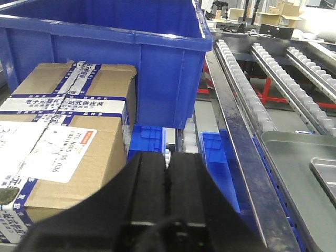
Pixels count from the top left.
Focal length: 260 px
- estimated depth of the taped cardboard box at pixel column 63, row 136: 27.8cm
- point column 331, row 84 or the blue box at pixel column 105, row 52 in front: the blue box at pixel column 105, row 52
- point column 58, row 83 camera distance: 35.5cm
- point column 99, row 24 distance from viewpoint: 78.1cm
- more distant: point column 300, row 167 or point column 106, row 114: point column 300, row 167
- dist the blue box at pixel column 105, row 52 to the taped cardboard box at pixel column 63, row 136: 16.3cm
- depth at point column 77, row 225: 6.3cm
